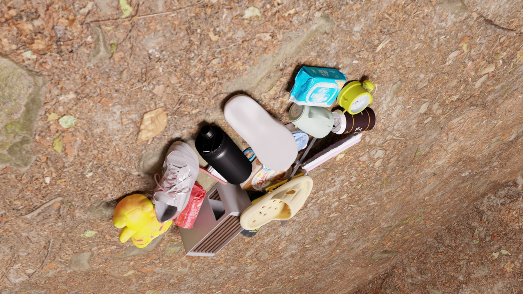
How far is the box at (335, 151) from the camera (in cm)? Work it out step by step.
Edge pixels: (302, 168), (362, 133)
Actual size across the view ≈ 21.3 cm
Size in the image = √((362 − 302)² + (168 − 133)²) = 69 px
Focal length ≈ 370 px
Distance = focal length × actual size / size in the image = 370 × 21.3 / 69 = 114.2 cm
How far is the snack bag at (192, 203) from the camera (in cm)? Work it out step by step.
Edge pixels: (202, 186), (179, 226)
Actual size across the view ≈ 13.4 cm
Size in the image = √((202 − 179)² + (226 − 186)²) = 46 px
Distance = focal length × actual size / size in the image = 370 × 13.4 / 46 = 107.8 cm
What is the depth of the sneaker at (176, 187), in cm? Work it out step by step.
Edge pixels: (188, 144), (159, 222)
Actual size across the view ≈ 21.0 cm
Size in the image = √((188 − 159)² + (222 − 144)²) = 83 px
Distance = focal length × actual size / size in the image = 370 × 21.0 / 83 = 93.6 cm
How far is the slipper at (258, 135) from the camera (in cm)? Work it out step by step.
Edge pixels: (231, 97), (289, 167)
Actual size across the view ≈ 23.6 cm
Size in the image = √((289 − 231)² + (167 − 97)²) = 91 px
Distance = focal length × actual size / size in the image = 370 × 23.6 / 91 = 96.0 cm
